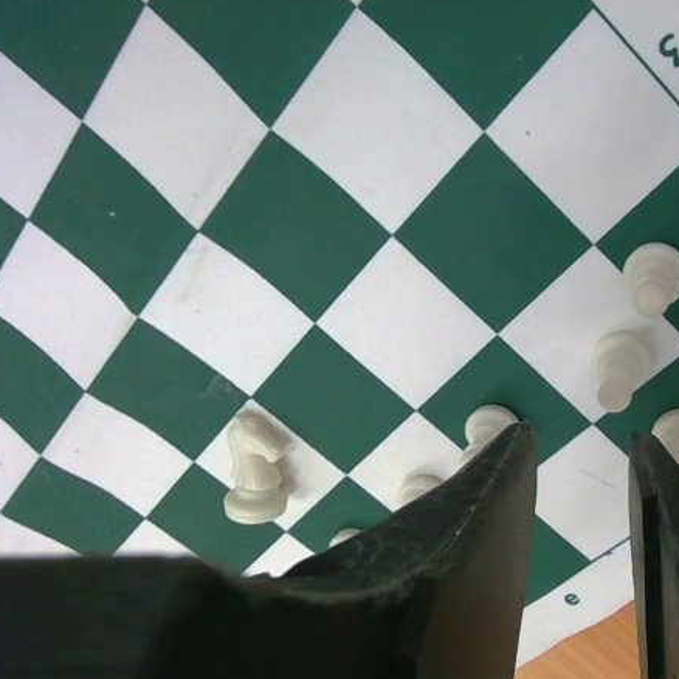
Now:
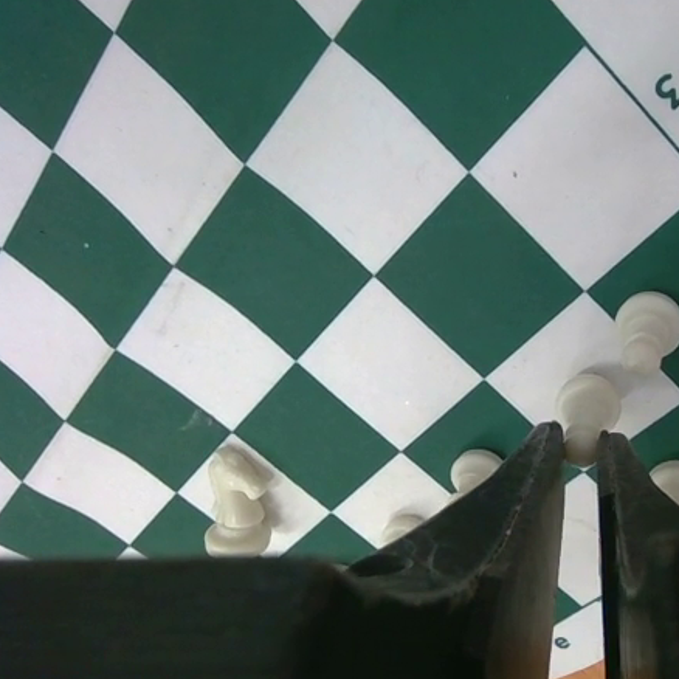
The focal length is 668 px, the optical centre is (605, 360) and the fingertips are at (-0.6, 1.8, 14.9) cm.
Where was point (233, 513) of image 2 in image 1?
[253, 476]
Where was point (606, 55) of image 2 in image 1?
[613, 16]
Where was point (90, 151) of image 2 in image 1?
[119, 120]
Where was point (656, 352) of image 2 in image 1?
[663, 297]
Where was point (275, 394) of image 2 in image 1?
[293, 357]
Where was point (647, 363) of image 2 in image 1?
[653, 310]
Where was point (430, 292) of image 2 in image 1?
[446, 250]
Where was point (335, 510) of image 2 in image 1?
[350, 473]
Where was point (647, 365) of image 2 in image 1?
[653, 312]
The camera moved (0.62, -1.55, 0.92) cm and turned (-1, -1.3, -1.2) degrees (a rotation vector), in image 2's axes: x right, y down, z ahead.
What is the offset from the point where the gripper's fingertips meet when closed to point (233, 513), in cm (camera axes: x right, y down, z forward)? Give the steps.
In image 1: (253, 476)
Lens distortion: small
Without the rotation = (253, 476) rotated by (1, 1.3, 1.2) degrees = (271, 456)
Parallax in y = 456 - 513 = -57 px
Pixels from centre = 456 - 360 = 96 px
Depth = (focal length * move down - pixels from centre * move ahead) / parallax = (668 * (-1.55) - 96 * 0.92) / (-57) = (-1035.4 - 88.32) / (-57) = -1123.72 / (-57) = 19.7 cm
Right of the camera: about -11.1 cm
Down from the camera: about 4.6 cm
From the fingertips = (right, down, depth) - fingertips = (-11.1, 4.6, 19.7) - (-0.6, 1.8, 14.9) = (-10.5, 2.8, 4.8) cm
Would the fingertips close on that exact spot? no
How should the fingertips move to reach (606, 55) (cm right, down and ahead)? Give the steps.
In image 1: (613, 16)
Lens distortion: small
Without the rotation = (613, 16) rotated by (1, 1.3, 1.2) degrees = (636, 1)
Parallax in y = 1 - 55 = -54 px
Pixels from centre = 1 - 360 = -359 px
Depth = (focal length * move down - pixels from centre * move ahead) / parallax = (668 * (-1.55) - (-359) * 0.92) / (-54) = (-1035.4 - (-330.28)) / (-54) = -705.12 / (-54) = 13.1 cm
Right of the camera = (x - centre x) * depth / focal length = (606 - 605) * 13.1 / 668 = 0.0 cm
Down from the camera = (y - centre y) * depth / focal length = (55 - 360) * 13.1 / 668 = -6.0 cm
From the fingertips = (right, down, depth) - fingertips = (0.0, -6.0, 13.1) - (-0.6, 1.8, 14.9) = (0.6, -7.8, -1.8) cm
Would the fingertips close on that exact spot? no
